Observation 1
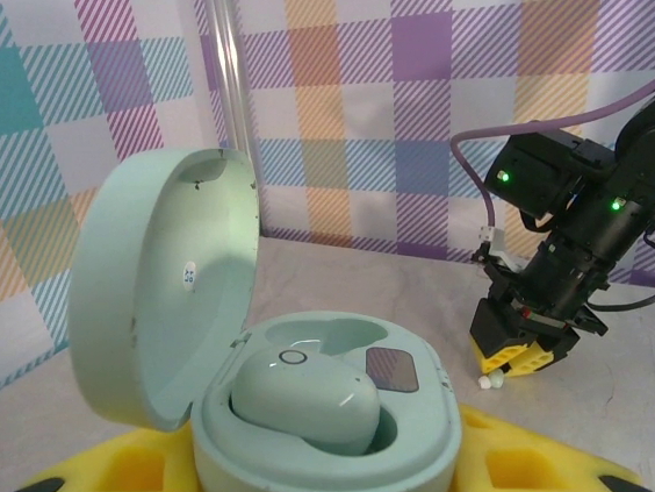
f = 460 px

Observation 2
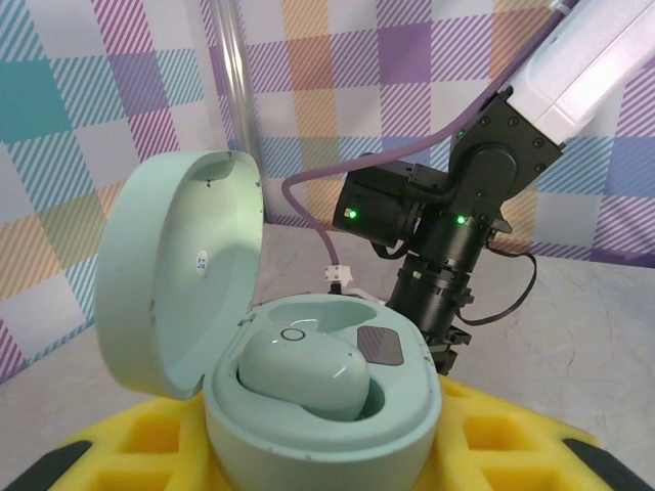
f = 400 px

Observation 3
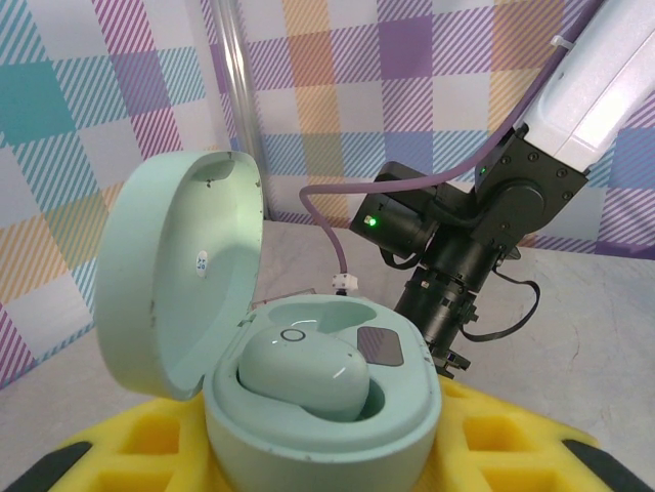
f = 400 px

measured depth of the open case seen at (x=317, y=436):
2.4 inches
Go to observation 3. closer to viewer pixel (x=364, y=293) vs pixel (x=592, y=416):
pixel (x=592, y=416)
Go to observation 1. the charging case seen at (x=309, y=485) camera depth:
2.4 inches
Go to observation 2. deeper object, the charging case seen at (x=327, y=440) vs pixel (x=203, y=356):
pixel (x=203, y=356)
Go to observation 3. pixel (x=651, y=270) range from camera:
20.7 inches
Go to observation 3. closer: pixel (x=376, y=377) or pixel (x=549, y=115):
pixel (x=376, y=377)
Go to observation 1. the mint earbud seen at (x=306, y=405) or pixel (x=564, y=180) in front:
the mint earbud seen at (x=306, y=405)
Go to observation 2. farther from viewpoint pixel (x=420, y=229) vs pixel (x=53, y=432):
pixel (x=53, y=432)
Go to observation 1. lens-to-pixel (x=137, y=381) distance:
2.6 inches
